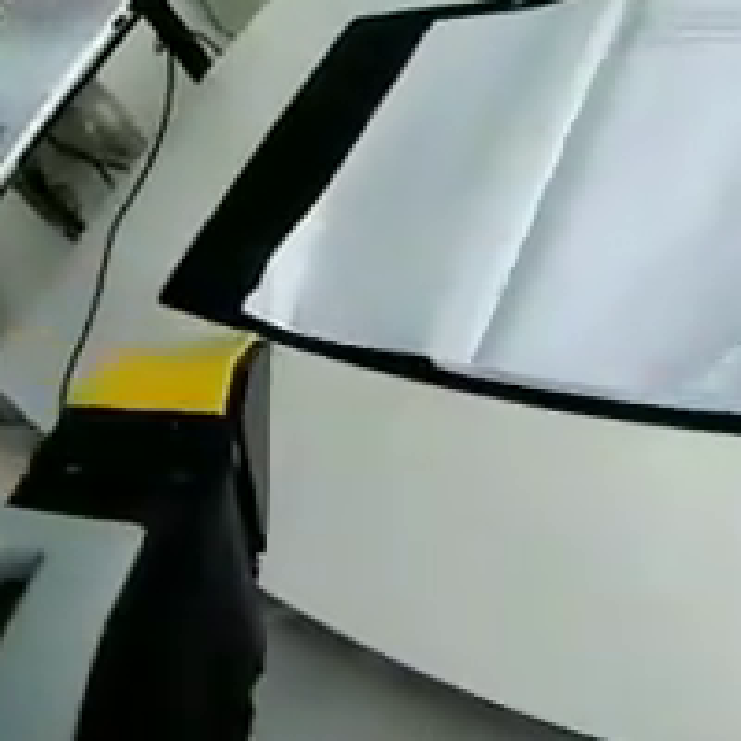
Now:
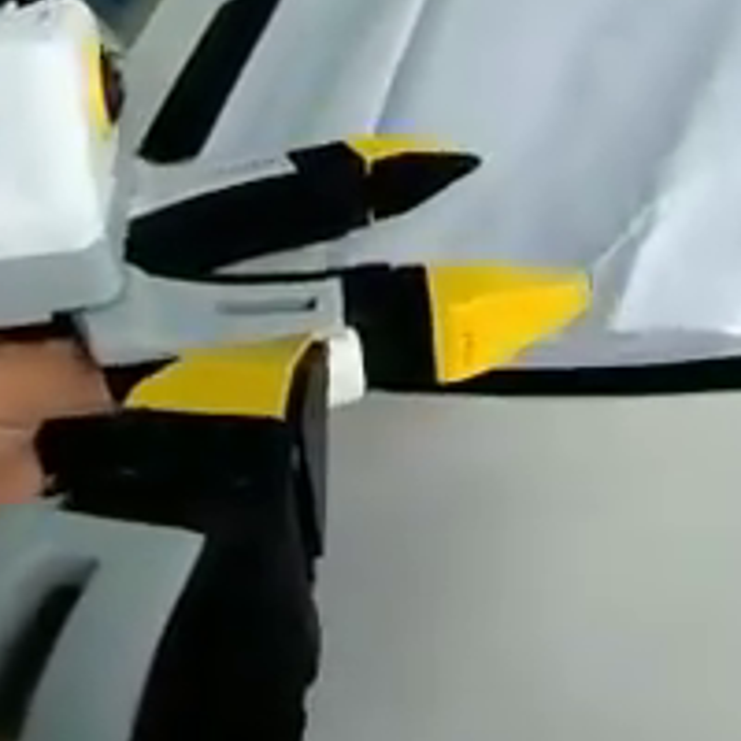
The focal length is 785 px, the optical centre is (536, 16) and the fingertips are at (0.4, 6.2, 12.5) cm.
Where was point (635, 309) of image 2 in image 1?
out of view
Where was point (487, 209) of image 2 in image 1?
[649, 284]
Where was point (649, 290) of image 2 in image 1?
out of view
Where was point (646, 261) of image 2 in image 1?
out of view
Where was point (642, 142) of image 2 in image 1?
out of view
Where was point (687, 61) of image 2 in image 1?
out of view
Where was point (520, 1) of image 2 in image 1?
[682, 111]
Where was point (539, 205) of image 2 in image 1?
[696, 290]
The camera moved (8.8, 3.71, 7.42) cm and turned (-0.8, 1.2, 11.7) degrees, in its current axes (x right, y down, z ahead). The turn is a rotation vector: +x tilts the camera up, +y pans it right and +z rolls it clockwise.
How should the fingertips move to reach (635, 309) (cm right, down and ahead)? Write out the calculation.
Match in image 1: out of view, so can't triangulate
Depth ≈ 21.3 cm
Right of the camera ≈ 2.8 cm
Down from the camera ≈ 8.4 cm
From the fingertips = (right, down, depth) − fingertips = (2.8, 8.4, 21.3) − (0.4, 6.2, 12.5) = (2.4, 2.2, 8.8) cm
If I closed now, would that point be between the fingertips? no
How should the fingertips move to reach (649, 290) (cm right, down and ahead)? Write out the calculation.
Match in image 1: out of view, so can't triangulate
Depth ≈ 21.5 cm
Right of the camera ≈ 3.3 cm
Down from the camera ≈ 7.9 cm
From the fingertips = (right, down, depth) − fingertips = (3.3, 7.9, 21.5) − (0.4, 6.2, 12.5) = (2.9, 1.7, 9.0) cm
If I closed now, would that point be between the fingertips? no
